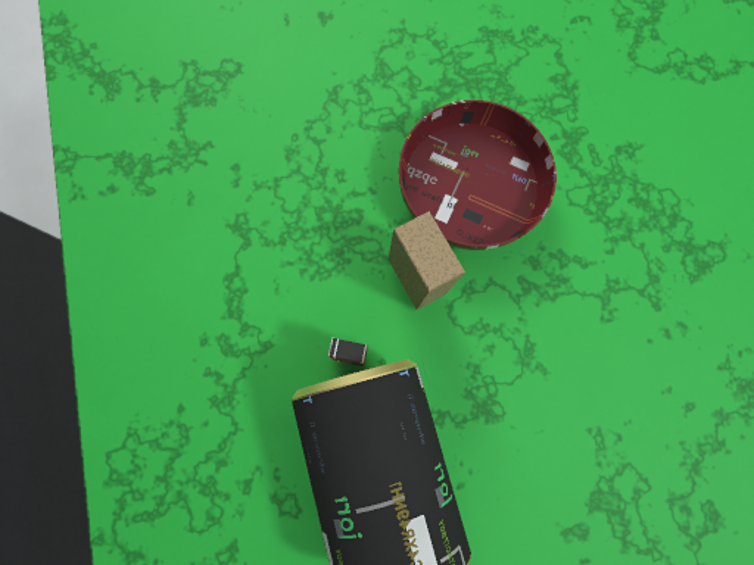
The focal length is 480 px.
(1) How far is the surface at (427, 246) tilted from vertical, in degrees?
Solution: ~90°.
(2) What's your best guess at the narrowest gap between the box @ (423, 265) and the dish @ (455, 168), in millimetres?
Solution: ~5 millimetres.
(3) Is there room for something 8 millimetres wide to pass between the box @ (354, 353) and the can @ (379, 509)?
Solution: No.
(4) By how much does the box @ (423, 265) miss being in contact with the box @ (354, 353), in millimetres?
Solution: ~43 millimetres.
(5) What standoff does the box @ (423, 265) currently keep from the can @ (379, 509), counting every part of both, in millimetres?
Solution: ~36 millimetres.
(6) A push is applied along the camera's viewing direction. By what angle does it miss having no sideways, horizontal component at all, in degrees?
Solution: ~12°.
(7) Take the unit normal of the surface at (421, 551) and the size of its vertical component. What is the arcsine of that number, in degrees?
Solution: ~72°.
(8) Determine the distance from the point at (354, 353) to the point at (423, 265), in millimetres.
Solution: ~62 millimetres.
